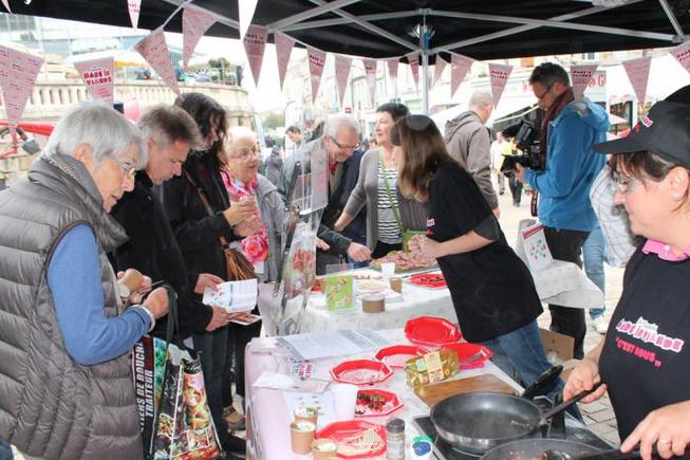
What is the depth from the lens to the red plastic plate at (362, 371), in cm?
206.6
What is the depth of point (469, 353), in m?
2.189
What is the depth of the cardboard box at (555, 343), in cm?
371.9
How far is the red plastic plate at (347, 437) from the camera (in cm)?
161.9
